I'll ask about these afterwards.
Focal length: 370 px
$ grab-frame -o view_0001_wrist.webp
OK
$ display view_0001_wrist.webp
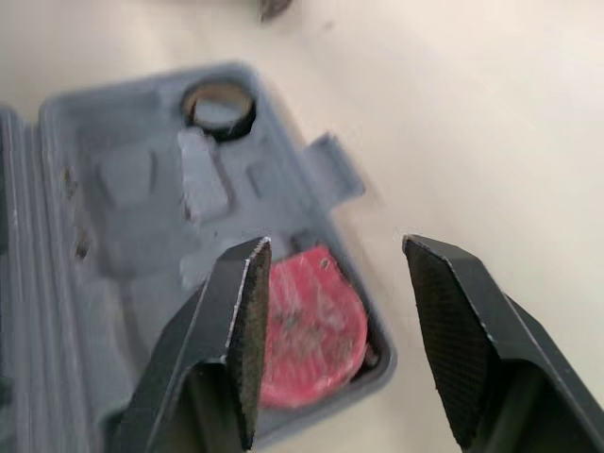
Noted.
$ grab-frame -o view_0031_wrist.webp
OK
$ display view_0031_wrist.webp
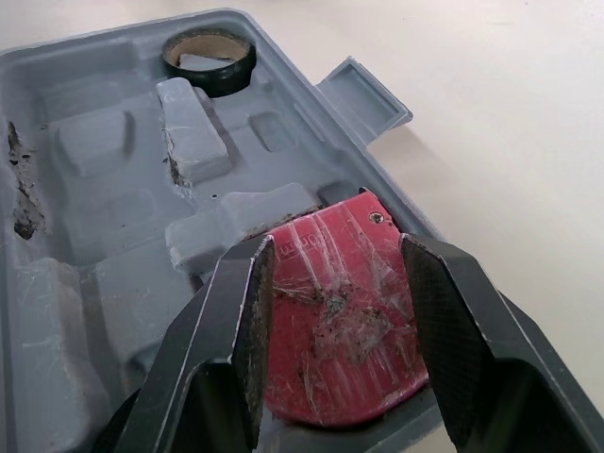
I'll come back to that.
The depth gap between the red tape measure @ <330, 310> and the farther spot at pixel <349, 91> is 61 millimetres.
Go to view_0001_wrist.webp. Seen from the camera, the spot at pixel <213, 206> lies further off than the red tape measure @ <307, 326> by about 41 millimetres.
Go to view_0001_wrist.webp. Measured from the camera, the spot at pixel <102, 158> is 197 millimetres away.
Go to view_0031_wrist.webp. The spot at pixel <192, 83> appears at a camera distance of 151 millimetres.
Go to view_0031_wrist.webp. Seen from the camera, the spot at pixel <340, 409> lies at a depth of 80 millimetres.
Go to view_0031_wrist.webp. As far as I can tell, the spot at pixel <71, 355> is 88 millimetres from the camera.
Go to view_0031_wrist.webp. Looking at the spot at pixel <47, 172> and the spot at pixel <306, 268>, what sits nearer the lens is the spot at pixel <306, 268>.
